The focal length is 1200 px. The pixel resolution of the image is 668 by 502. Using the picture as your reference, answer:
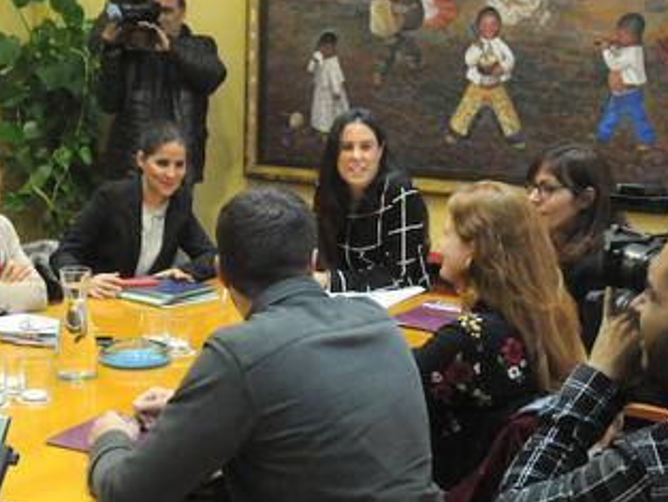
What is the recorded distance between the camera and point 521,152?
532 centimetres

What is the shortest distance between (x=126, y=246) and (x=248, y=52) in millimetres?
2022

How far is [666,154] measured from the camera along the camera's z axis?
5.03m

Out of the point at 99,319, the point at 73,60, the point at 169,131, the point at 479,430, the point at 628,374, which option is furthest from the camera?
the point at 73,60

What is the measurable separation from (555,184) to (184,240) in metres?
1.39

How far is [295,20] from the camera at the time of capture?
18.8 feet

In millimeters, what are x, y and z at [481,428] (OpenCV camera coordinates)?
(312, 377, 2581)

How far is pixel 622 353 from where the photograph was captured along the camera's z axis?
168 cm

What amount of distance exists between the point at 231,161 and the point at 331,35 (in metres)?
0.86

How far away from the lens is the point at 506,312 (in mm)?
2580

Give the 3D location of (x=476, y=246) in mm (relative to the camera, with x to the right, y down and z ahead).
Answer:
(307, -9, 2621)

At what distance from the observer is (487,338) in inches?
99.8

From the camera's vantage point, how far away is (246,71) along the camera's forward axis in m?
5.91

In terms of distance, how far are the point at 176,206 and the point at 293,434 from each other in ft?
8.04

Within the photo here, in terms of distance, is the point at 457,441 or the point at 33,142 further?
the point at 33,142

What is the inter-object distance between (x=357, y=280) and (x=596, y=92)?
1777 mm

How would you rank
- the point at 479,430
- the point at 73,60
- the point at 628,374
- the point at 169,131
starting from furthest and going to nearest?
the point at 73,60
the point at 169,131
the point at 479,430
the point at 628,374

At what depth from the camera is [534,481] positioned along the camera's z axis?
164cm

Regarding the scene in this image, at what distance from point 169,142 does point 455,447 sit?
6.12ft

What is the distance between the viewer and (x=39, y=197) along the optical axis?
5633 mm

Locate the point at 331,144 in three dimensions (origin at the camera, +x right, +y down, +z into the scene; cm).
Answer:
(-1, -37, 420)

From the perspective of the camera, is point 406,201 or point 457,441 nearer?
point 457,441

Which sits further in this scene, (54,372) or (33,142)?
(33,142)
